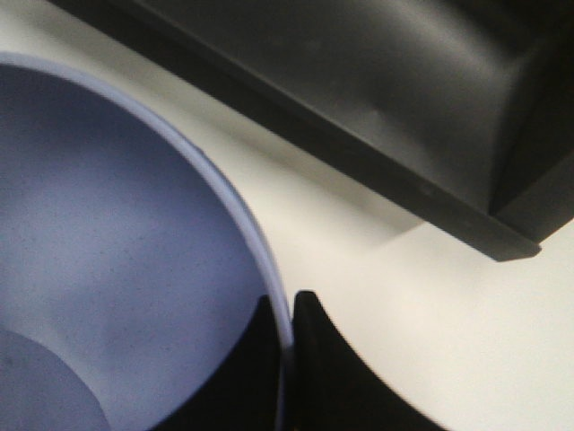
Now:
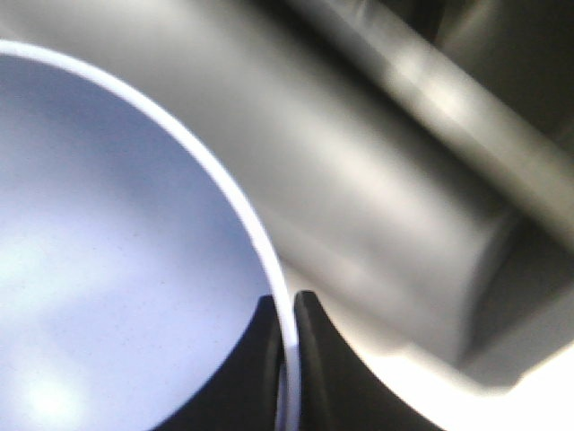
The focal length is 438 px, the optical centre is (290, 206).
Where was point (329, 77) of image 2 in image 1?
out of view
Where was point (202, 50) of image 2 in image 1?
out of view
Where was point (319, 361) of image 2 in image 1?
on the gripper
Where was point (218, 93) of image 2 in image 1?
out of view
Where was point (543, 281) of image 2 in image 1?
out of view
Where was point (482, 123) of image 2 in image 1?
out of view
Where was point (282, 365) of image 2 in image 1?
on the gripper
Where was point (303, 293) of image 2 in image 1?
on the gripper
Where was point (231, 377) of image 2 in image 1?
on the gripper
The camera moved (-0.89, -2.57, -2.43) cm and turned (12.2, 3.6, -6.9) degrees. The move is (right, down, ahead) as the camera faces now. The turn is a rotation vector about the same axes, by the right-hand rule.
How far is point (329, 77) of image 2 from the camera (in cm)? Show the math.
In image 1: out of view, so can't triangulate
Depth ~ 24.3 cm
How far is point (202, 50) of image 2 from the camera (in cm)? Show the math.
In image 1: out of view, so can't triangulate
Depth ~ 23.3 cm
